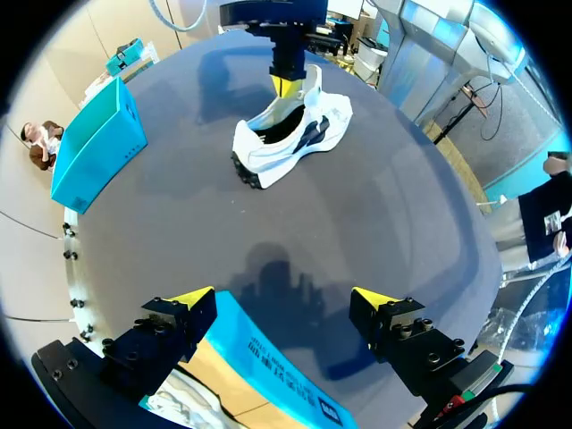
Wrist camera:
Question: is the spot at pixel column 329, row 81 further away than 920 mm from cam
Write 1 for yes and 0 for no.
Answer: 0

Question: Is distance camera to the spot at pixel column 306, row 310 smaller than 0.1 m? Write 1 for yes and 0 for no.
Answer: 0

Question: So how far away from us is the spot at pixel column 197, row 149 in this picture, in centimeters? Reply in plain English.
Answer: The spot at pixel column 197, row 149 sits 35.8 cm from the camera.

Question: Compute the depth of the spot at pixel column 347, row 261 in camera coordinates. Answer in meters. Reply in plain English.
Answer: The spot at pixel column 347, row 261 has a depth from the camera of 0.302 m.

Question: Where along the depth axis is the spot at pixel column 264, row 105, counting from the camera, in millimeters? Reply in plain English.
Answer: From where the picture was taken, the spot at pixel column 264, row 105 is about 400 mm away.

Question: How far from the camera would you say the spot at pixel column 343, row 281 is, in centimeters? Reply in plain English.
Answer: The spot at pixel column 343, row 281 appears at a camera distance of 29.2 cm.

